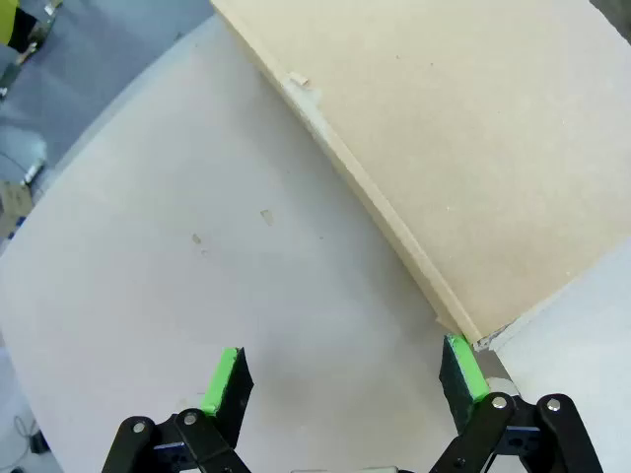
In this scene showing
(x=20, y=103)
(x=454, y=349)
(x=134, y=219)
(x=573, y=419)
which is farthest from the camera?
(x=20, y=103)

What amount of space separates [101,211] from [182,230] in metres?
0.10

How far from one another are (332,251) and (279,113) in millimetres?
115

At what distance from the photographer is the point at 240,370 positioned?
0.13 metres

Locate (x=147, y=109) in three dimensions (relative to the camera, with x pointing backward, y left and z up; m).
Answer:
(-0.293, 0.157, 0.123)

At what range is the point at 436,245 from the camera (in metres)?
0.13

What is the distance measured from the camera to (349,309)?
0.775 ft

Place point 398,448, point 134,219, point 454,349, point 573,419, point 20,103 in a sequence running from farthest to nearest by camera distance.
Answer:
point 20,103
point 134,219
point 398,448
point 454,349
point 573,419

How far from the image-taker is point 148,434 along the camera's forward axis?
85 mm

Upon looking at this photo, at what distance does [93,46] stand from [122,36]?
0.23 metres

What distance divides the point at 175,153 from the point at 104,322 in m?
0.16

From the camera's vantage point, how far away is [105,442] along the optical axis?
263 mm

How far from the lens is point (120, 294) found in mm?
274

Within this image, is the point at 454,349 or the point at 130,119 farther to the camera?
the point at 130,119

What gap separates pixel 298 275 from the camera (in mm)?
246

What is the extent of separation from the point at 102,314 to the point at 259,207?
0.18m

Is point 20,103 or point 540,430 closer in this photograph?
point 540,430

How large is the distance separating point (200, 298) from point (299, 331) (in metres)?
0.08

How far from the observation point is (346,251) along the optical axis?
0.792 ft

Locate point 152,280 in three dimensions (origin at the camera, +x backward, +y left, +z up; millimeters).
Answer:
(-269, 132, -31)

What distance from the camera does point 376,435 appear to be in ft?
0.73

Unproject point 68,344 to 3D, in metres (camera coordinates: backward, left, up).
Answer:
(-0.283, 0.242, -0.101)

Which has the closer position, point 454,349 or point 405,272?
point 454,349
